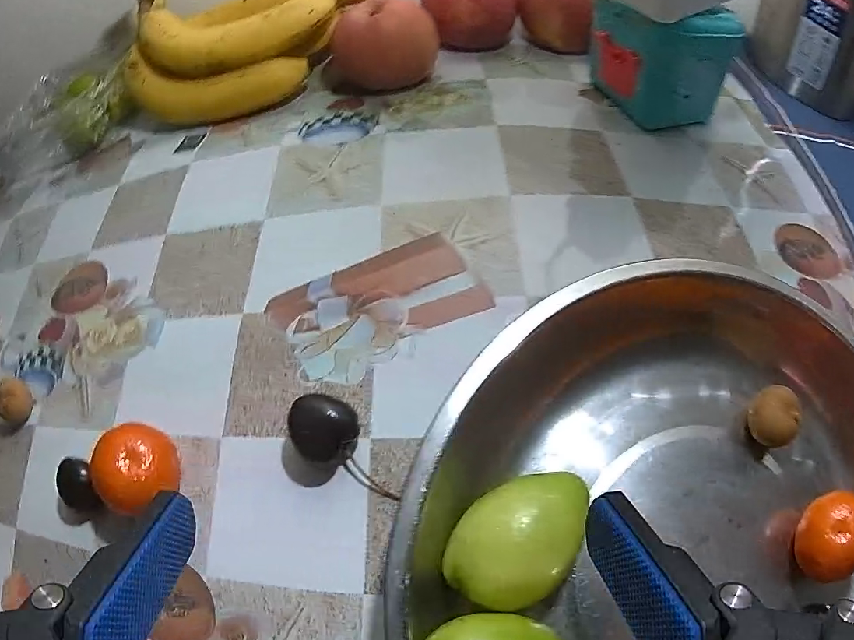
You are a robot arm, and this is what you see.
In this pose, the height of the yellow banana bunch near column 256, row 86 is 42 mm.
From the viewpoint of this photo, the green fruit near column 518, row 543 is 129 mm away.
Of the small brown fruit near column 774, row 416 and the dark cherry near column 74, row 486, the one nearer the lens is the small brown fruit.
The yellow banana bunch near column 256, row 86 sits 281 mm from the camera.
